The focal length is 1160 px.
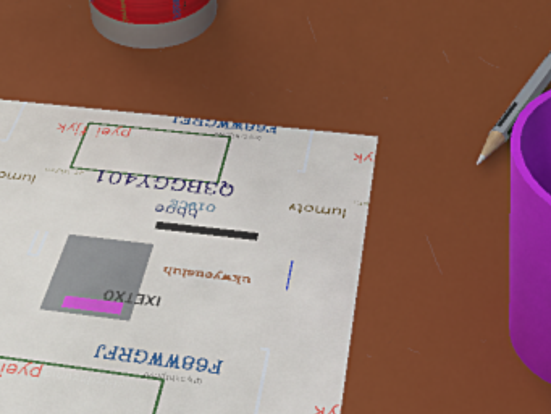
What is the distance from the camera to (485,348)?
45.3 cm

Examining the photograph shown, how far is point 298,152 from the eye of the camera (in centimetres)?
53.2

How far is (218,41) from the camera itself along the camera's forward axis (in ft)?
1.944

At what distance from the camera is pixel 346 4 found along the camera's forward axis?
0.615 meters

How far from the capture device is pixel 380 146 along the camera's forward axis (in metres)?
0.535

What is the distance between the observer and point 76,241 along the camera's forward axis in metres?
0.492

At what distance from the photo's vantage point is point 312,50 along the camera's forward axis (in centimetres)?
58.6
